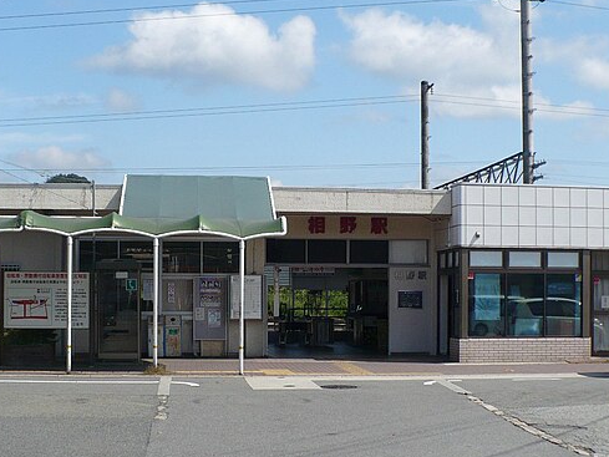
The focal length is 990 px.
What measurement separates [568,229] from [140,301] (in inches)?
418

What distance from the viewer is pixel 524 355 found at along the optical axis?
24.1 metres

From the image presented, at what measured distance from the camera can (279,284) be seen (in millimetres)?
31488

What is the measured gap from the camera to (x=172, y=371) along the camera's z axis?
69.7 ft

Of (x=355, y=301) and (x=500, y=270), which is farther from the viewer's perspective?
(x=355, y=301)

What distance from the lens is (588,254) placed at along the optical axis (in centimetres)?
2484

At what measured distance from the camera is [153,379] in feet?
64.7

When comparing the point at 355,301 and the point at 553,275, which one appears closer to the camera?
the point at 553,275

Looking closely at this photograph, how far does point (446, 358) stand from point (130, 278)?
27.8 feet

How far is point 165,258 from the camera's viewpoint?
2538 centimetres

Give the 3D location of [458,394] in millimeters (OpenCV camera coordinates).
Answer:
(2747, 2946, 17481)

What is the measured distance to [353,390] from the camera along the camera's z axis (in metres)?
18.2

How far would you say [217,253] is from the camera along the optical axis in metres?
25.6

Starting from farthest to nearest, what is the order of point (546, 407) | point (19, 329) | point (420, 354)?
point (420, 354) > point (19, 329) > point (546, 407)

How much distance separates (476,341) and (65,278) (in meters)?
9.71

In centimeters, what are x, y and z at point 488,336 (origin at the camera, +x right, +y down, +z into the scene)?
(450, 264, 2404)

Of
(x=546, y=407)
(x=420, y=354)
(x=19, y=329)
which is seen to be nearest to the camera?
(x=546, y=407)

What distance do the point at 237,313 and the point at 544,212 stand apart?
8.08m

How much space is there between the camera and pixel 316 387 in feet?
60.4

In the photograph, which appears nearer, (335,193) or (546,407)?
(546,407)

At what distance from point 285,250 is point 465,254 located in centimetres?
489

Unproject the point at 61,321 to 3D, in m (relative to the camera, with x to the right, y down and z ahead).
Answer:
(-5.28, 2.04, 21.77)

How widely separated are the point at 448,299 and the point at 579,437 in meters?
12.8
